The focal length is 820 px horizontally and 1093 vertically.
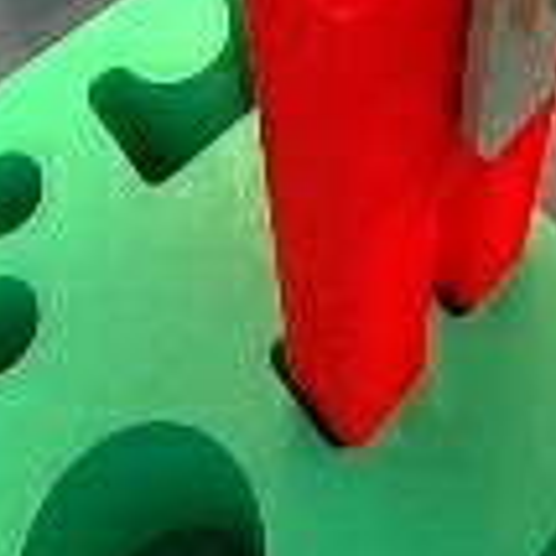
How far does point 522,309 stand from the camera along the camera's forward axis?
0.198 m

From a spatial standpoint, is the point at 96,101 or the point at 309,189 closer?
the point at 309,189

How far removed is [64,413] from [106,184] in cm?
5.1

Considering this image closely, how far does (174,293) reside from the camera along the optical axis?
0.209 metres

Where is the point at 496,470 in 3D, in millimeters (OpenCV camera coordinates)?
(49, 33, 181)

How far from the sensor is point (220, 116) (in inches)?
10.10

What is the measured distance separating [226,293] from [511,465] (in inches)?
3.00

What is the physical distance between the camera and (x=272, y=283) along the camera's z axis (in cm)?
20.8

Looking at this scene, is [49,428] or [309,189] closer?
[309,189]

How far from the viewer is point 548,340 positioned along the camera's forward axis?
0.634 ft

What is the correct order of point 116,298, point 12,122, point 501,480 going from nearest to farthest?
point 501,480 → point 116,298 → point 12,122

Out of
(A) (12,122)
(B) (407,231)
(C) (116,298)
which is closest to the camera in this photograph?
(B) (407,231)

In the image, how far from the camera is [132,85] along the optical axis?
246 mm

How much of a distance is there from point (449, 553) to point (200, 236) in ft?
0.287

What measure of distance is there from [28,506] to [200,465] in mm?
39

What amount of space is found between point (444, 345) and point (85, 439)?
0.278ft

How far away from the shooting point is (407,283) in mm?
160

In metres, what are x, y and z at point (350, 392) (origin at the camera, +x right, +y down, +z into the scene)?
(0.015, 0.018, 0.171)

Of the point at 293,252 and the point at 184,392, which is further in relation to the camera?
the point at 184,392

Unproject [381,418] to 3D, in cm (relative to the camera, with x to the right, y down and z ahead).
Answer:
(2.4, 2.4, 18.5)

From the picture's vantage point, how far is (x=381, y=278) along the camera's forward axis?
15.0cm

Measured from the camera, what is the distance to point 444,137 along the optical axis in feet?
0.456
